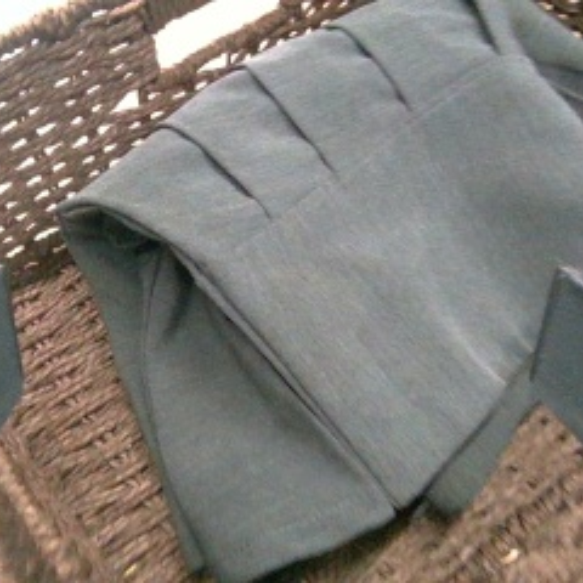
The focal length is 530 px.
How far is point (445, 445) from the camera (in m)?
0.19
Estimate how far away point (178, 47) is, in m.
0.25
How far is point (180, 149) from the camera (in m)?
0.23
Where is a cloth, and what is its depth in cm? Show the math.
Pixel: (324, 239)
Edges: (239, 72), (499, 399)
Span in pixels = √((499 − 239)² + (399 − 72)²) = 418 px
Actual span ≈ 18.5 cm
Distance from the camera = focal length × actual span ÷ span in pixels = 530 × 18.5 ÷ 418 = 23.5 cm
